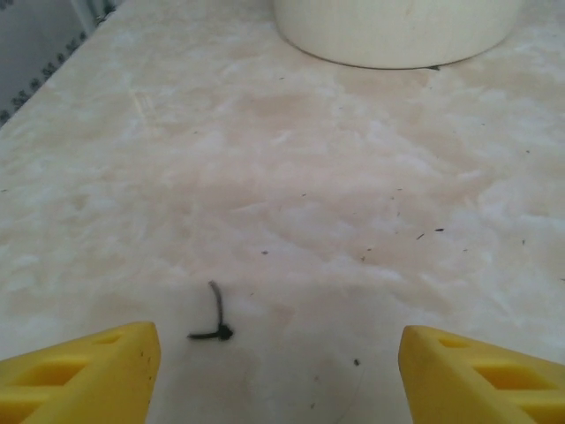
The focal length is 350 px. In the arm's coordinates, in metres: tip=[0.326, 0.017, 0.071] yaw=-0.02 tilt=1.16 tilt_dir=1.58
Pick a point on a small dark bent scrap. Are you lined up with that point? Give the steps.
Small dark bent scrap: pixel (225, 333)
Going straight down, the gripper lands at: (287, 394)
Error right in the image ≈ -0.028 m
Error up in the image ≈ 0.025 m
Image right, in the arm's axes = (cos(yaw), sin(yaw)) = (cos(-0.02), sin(-0.02)) = (1.000, -0.020)
Image up, in the arm's axes = (-sin(yaw), cos(yaw)) = (0.020, 1.000)
Move = error right × image right + error up × image up = -0.028 × (1.000, -0.020) + 0.025 × (0.020, 1.000) = (-0.028, 0.026) m
Goal = tip + move = (0.326, 0.017) + (-0.028, 0.026) = (0.298, 0.043) m
Length of the move = √((-0.028)² + 0.026²) = 0.038 m
Lined up (within 0.02 m)? 0.038 ≥ 0.02, so no
